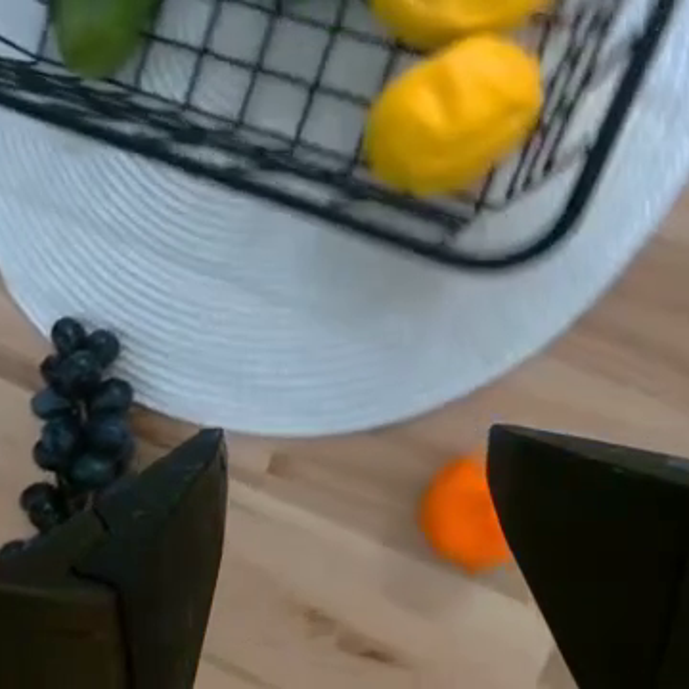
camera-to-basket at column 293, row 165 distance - 28.2 centimetres.
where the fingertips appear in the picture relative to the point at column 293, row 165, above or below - Below.
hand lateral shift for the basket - 1.5 centimetres left.
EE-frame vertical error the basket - 3.3 centimetres up.
